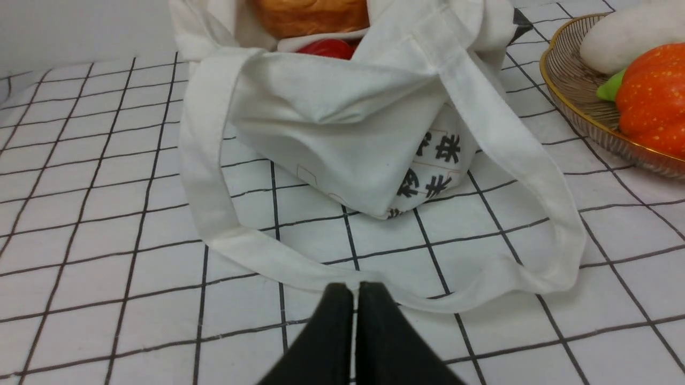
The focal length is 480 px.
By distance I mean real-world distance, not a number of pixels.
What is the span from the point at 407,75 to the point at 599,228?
0.16m

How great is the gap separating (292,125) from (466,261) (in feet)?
0.43

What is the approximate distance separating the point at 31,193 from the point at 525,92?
0.41m

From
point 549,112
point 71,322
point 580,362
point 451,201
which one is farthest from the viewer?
point 549,112

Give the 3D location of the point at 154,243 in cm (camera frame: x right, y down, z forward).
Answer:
(-12.8, 3.0, 32.6)

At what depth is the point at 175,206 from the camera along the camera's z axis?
1.153 feet

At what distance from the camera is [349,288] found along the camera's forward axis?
27.1 centimetres

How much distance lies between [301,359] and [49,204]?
0.36m

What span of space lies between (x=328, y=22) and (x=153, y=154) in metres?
0.18

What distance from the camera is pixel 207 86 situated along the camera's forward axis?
0.23 meters

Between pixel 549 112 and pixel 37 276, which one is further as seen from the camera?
pixel 549 112

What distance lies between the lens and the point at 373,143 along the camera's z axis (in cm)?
27.1

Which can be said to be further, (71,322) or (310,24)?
(310,24)

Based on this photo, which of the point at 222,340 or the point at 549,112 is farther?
the point at 549,112

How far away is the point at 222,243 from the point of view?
0.32 metres

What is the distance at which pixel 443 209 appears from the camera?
323 mm

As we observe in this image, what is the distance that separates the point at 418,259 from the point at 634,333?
0.12 metres

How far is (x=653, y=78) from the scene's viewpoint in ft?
0.97

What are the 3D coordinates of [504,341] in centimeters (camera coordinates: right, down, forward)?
(8.3, 7.4, 25.0)

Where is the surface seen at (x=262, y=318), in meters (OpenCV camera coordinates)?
(-0.047, 0.068, 0.274)

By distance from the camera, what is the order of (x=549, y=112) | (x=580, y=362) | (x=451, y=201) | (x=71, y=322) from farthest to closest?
1. (x=549, y=112)
2. (x=451, y=201)
3. (x=71, y=322)
4. (x=580, y=362)

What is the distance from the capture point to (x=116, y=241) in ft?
1.08

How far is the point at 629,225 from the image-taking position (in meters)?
0.30
